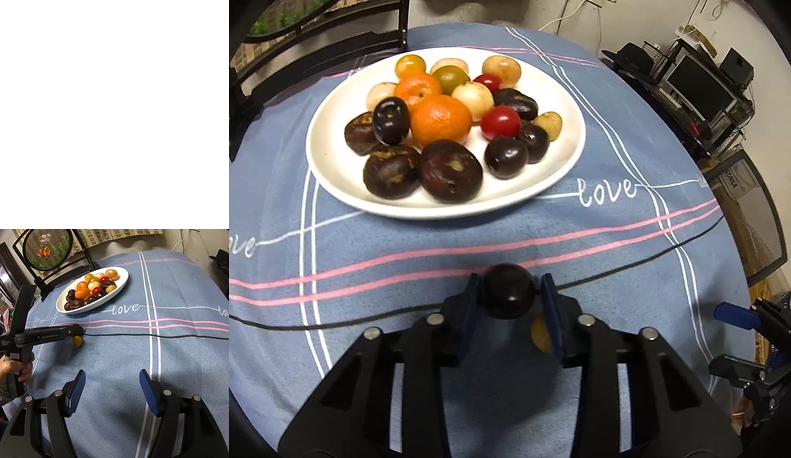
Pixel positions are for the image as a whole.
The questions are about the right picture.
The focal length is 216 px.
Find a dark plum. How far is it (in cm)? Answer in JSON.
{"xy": [508, 291], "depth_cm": 11.0}
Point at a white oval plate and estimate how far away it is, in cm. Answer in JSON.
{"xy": [565, 155], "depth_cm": 15.5}
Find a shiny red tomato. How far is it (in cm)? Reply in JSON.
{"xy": [501, 123], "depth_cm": 15.4}
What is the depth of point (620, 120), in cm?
24.1
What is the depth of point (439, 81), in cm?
16.3
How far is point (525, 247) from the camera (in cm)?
14.3
